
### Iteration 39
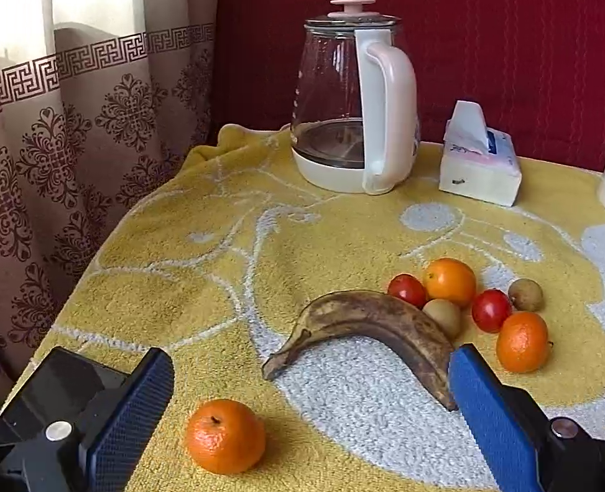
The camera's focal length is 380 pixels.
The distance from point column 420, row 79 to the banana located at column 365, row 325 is 0.788 meters.
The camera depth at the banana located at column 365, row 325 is 0.236 meters.

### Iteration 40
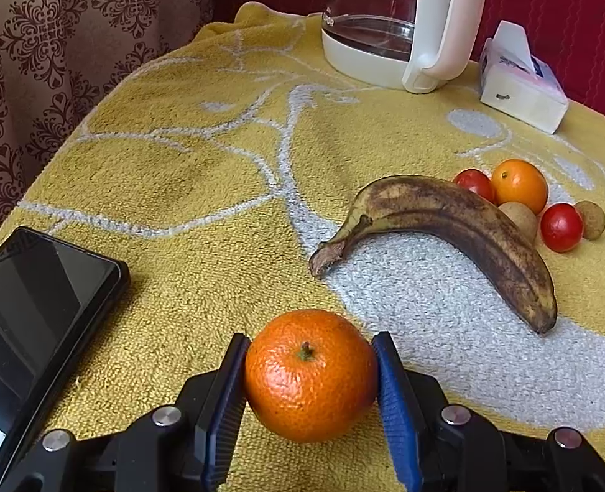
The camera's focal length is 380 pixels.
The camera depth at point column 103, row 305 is 0.134 meters.
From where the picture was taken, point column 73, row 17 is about 0.441 meters away.

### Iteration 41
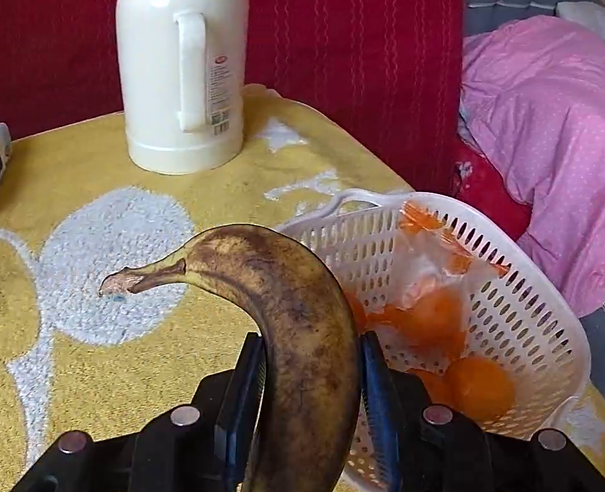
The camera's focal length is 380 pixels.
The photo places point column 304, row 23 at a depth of 0.793 meters.

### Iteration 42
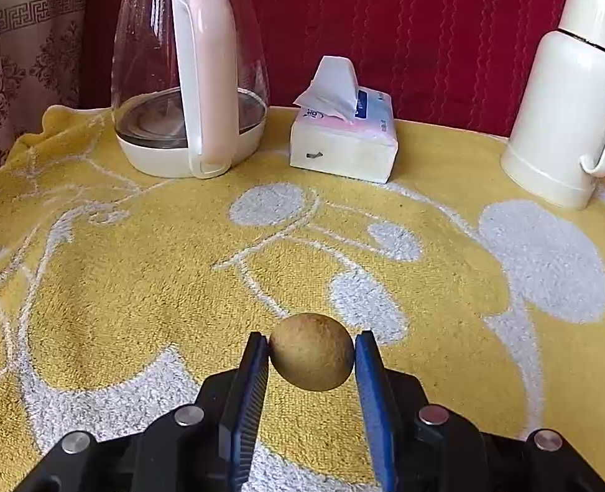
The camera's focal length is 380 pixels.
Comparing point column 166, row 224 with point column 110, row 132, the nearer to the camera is point column 166, row 224.
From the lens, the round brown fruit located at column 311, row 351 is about 0.117 meters away.
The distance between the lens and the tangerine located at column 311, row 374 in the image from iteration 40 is 0.093 meters.
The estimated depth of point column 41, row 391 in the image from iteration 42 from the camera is 0.153 meters.
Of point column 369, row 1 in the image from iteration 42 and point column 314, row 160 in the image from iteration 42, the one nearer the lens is point column 314, row 160 in the image from iteration 42.
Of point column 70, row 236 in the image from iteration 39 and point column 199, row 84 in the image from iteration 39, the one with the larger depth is point column 199, row 84 in the image from iteration 39.
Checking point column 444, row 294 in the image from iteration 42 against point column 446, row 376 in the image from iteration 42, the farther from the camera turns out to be point column 444, row 294 in the image from iteration 42.
